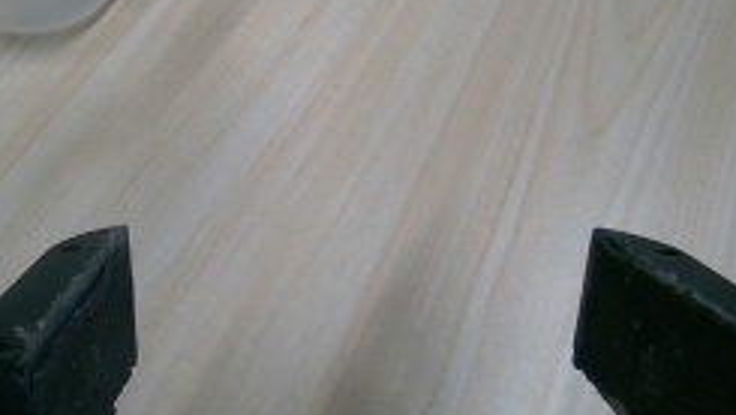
(1) How far away does the spot at (115,151) sit from the point where this was shot?
Solution: Close to 5.7 inches.
(2) Compare the spot at (476,353) with the spot at (716,254): which one is closer to the camera?
Solution: the spot at (476,353)
(3) Guess how far the spot at (64,76) is from the lens.
Solution: Approximately 5.9 inches.
(4) From this vantage point, how far off is the spot at (542,196)?
Solution: Its depth is about 6.6 inches.
(5) Work out how far the spot at (334,365) is from the camera's viewpoint.
Solution: The spot at (334,365) sits about 5.3 inches away.
